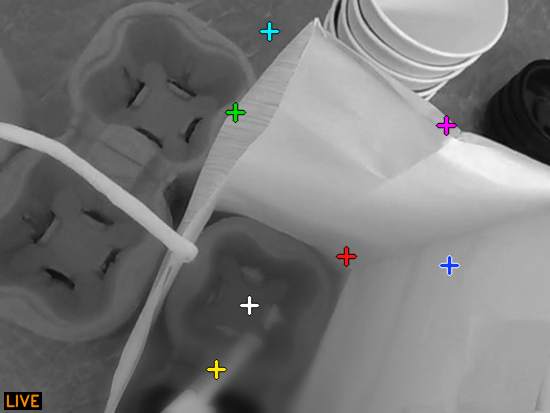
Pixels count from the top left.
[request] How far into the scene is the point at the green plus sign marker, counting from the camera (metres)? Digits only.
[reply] 0.144
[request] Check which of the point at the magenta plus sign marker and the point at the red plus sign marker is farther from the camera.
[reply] point at the red plus sign marker
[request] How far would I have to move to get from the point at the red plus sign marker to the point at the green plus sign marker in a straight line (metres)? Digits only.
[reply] 0.208
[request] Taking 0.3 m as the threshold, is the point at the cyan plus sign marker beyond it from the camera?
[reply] yep
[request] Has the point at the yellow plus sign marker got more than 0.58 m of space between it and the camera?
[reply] nope
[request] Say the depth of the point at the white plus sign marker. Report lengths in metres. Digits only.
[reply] 0.380
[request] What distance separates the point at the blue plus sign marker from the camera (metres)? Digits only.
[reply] 0.226
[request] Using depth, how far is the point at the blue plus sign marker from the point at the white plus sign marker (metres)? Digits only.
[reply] 0.190
